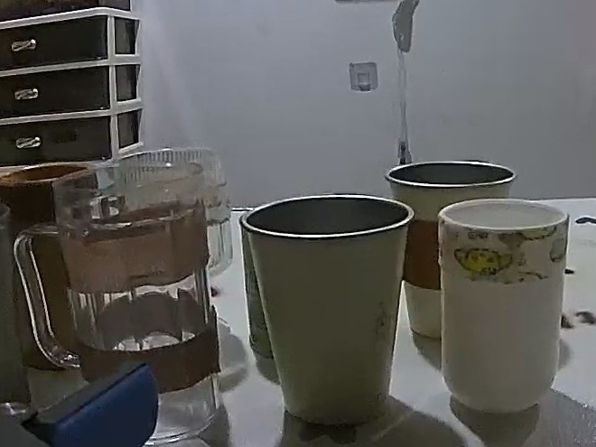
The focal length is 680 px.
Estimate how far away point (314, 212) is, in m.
0.355
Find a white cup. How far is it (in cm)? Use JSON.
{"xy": [504, 250], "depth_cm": 29.6}
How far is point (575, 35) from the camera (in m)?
1.303
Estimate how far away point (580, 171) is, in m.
1.367
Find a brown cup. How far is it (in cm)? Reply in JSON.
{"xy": [42, 327], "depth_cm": 32.9}
